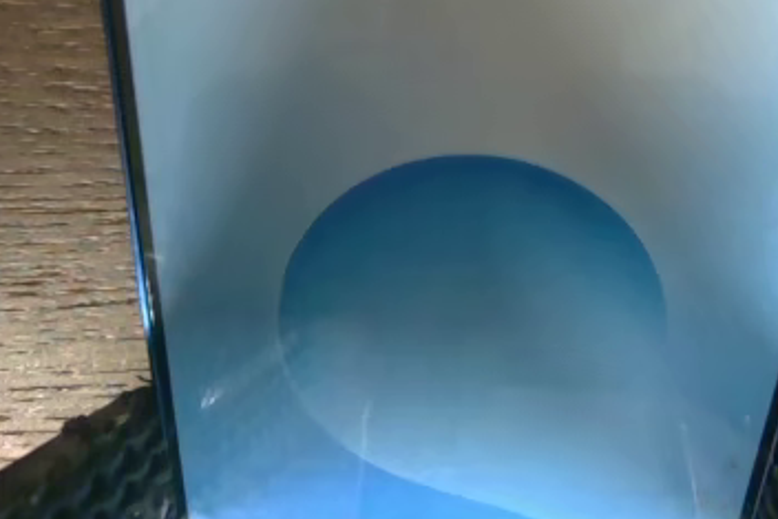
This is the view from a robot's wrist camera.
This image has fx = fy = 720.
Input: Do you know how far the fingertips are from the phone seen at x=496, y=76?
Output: About 2.0in.
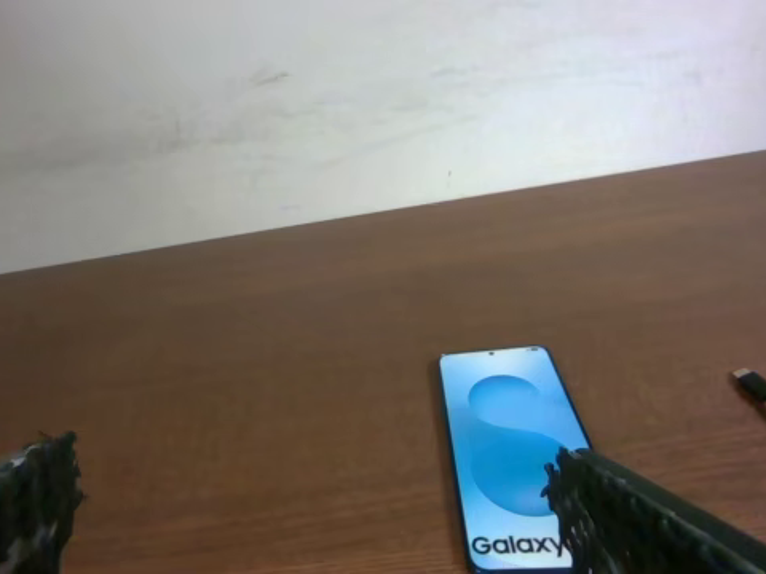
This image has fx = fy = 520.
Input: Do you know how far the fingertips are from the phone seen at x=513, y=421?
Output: About 9.8in.
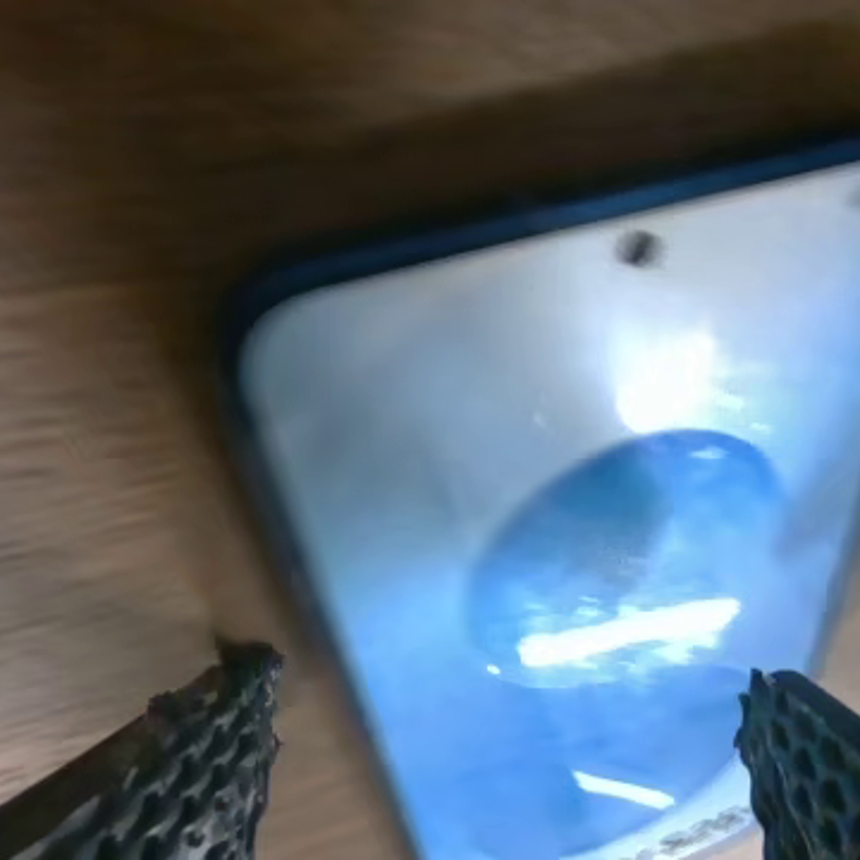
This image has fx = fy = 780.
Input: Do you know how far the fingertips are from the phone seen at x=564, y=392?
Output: About 1.7in.
